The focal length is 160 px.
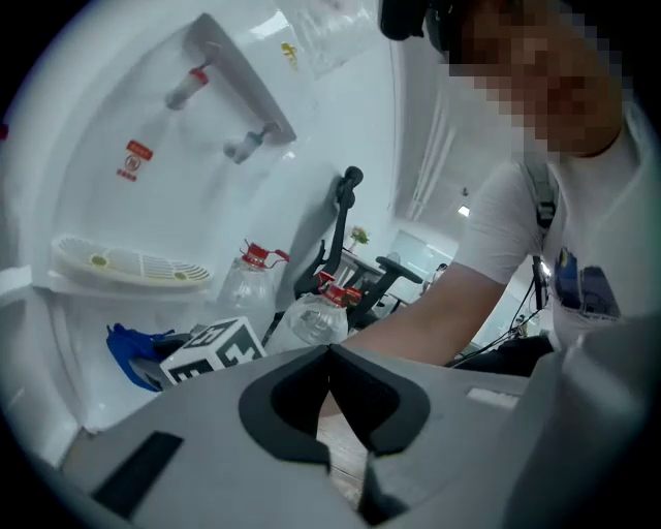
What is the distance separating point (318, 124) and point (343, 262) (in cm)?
104.9

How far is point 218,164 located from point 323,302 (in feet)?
1.54

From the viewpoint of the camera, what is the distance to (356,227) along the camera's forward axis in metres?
1.53

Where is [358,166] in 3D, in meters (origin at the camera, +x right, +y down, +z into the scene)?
(0.232, -0.778, 1.136)

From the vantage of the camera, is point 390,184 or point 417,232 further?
point 417,232

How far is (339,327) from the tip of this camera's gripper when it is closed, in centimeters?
42.5

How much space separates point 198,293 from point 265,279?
0.21 m

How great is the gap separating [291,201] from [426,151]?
2.49 metres

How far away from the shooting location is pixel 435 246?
381.0 centimetres

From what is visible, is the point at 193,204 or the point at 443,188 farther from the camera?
the point at 443,188

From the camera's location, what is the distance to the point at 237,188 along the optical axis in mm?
214

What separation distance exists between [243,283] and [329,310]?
0.28 metres

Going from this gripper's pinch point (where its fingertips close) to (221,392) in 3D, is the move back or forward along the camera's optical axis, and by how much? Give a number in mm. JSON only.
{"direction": "back", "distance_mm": 65}

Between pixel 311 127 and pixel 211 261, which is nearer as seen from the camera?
pixel 211 261

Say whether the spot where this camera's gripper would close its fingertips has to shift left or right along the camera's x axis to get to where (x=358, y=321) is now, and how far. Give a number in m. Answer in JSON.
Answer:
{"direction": "right", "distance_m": 0.127}

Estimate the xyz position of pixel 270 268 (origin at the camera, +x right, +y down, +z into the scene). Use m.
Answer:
(-0.184, 0.016, 0.459)

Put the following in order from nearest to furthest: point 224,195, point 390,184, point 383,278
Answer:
point 224,195 → point 383,278 → point 390,184

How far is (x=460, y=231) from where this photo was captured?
3.41 meters

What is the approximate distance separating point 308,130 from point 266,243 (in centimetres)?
54.8

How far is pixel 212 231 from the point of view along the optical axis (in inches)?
8.34

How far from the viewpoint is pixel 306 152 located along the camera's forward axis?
0.63 metres

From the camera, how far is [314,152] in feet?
2.21

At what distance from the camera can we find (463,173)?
2.44 m

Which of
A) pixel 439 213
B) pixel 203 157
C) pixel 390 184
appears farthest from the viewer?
pixel 439 213

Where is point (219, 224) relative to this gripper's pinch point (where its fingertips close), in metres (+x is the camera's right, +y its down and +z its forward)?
(-0.186, -0.115, 0.107)

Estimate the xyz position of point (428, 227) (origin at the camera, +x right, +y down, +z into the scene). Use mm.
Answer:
(2757, -989, 3927)

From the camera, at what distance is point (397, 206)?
12.923ft
